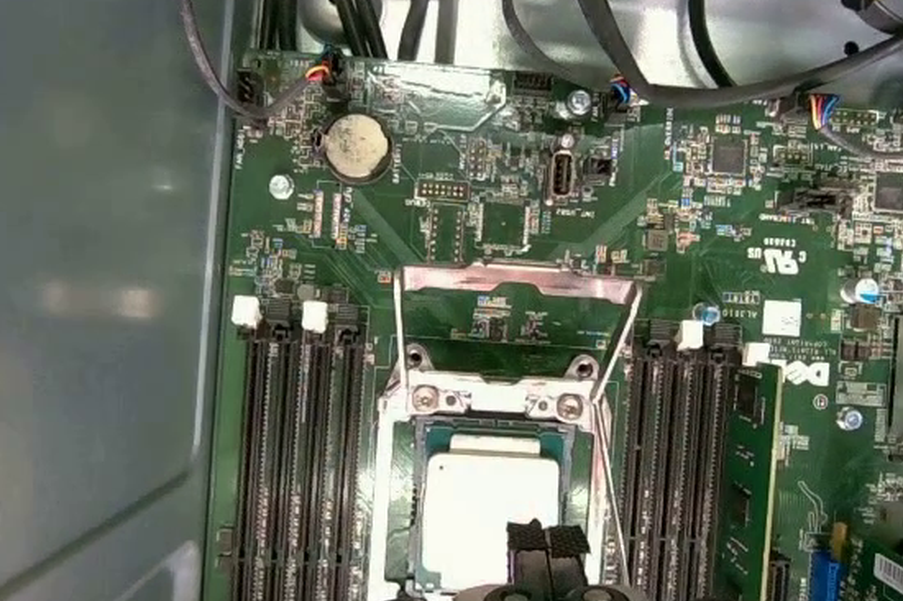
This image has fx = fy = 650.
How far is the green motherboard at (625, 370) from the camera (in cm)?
21.8
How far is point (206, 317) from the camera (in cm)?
20.2
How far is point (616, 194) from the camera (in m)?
0.216
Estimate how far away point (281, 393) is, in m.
0.207
